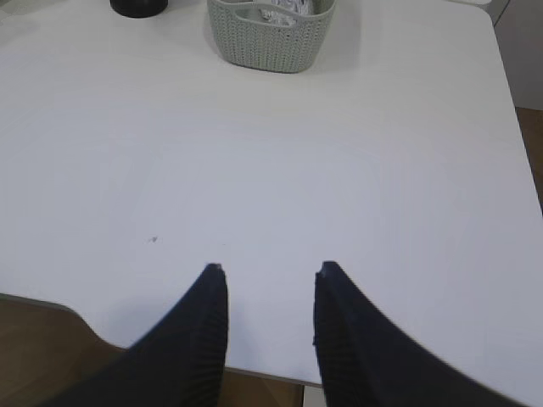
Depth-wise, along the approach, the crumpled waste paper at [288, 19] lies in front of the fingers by 0.391 m.
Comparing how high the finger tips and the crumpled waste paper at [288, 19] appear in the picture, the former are lower.
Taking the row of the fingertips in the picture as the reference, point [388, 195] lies above it.
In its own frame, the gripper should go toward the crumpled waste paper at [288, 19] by 0.028 m right and 0.052 m up.
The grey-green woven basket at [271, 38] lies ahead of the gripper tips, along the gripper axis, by 0.405 m.
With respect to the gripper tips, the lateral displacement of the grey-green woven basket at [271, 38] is 0.011 m right.
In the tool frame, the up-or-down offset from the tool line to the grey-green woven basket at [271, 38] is 0.031 m up.
